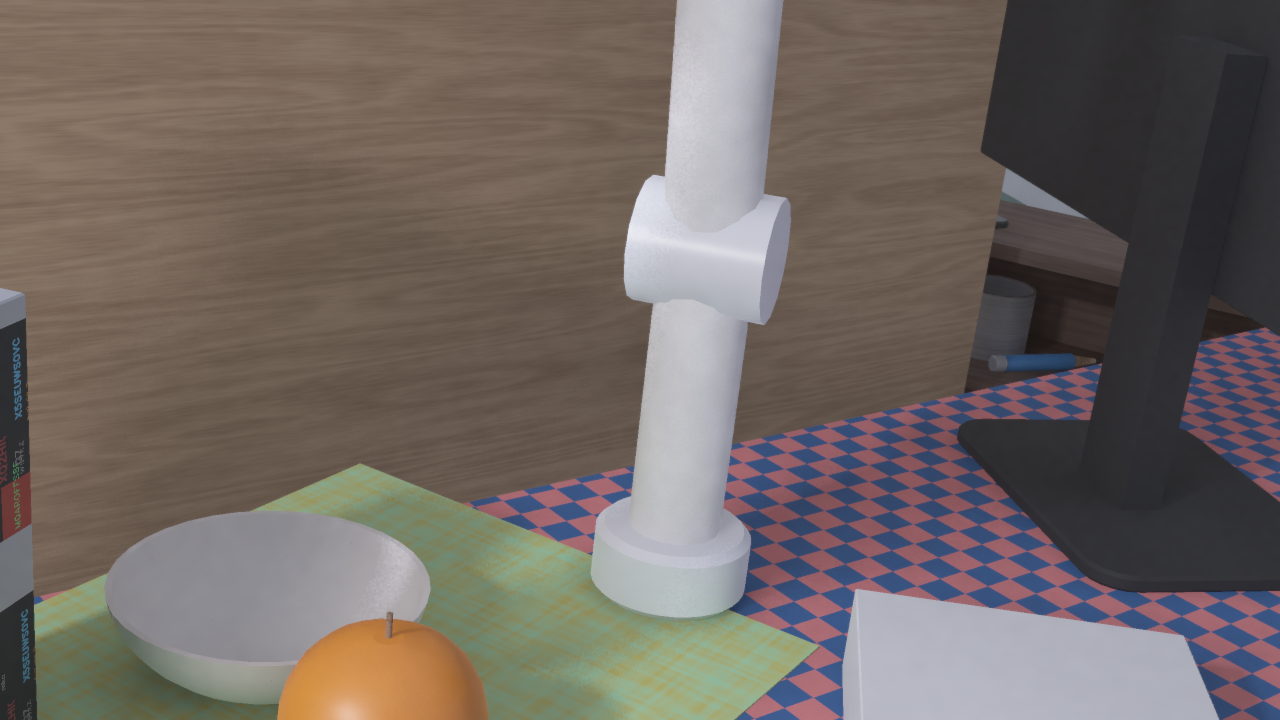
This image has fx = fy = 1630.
From where this photo was taken, how far away is the bowl near (x=255, y=596) in millimeters? Format: JSON
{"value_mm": 762}
distance camera the spot at (x=1125, y=661)
Give it in millimeters. Format: JSON
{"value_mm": 722}
What's the distance from my viewpoint to the spot at (x=958, y=709) in millimeters? Format: JSON
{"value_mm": 670}
How far is the spot at (x=1049, y=223) from me, looking through this camera in millimeters? Format: JSON
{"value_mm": 1841}
